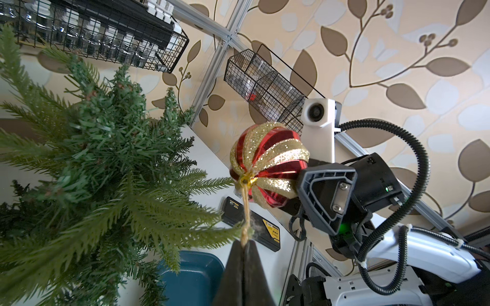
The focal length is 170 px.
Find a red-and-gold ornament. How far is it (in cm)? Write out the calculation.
Location: (269, 155)
Edge pixels: (236, 142), (295, 180)
Span in pixels = √((295 - 236)² + (180 - 142)²) = 70 px
Actual span ≈ 6.6 cm
Depth = focal length · actual span / span in pixels = 170 · 6.6 / 70 = 16.0 cm
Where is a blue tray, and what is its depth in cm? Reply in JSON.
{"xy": [191, 287], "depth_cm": 40.5}
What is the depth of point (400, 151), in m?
0.547
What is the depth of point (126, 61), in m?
0.303
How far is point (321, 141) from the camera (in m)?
0.231
